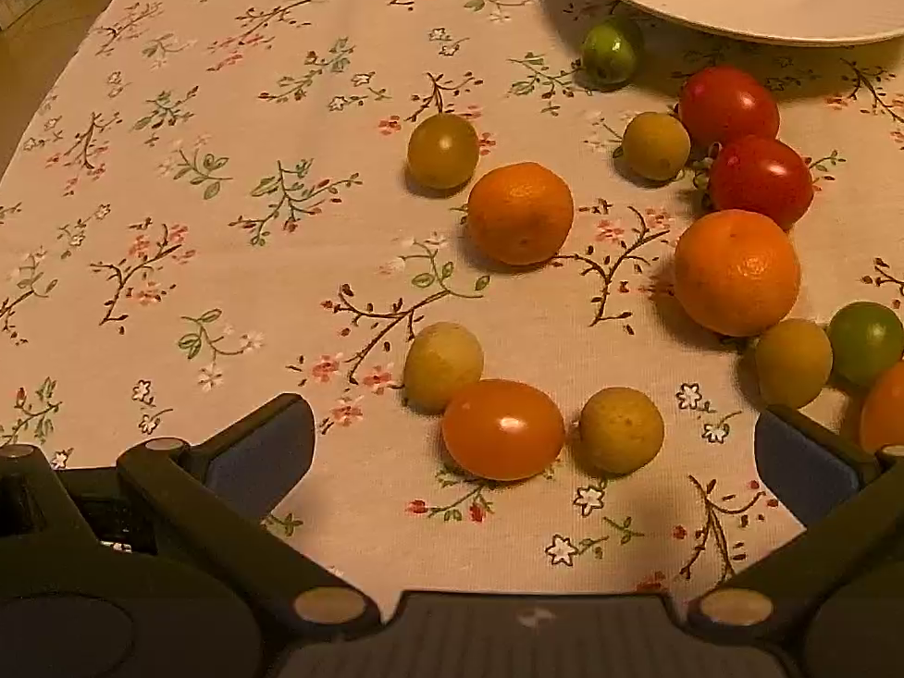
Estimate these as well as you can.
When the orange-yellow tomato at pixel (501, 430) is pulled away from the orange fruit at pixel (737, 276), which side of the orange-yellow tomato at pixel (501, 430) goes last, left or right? right
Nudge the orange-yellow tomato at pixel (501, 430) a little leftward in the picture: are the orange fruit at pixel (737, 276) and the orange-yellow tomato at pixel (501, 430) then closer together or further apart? further apart
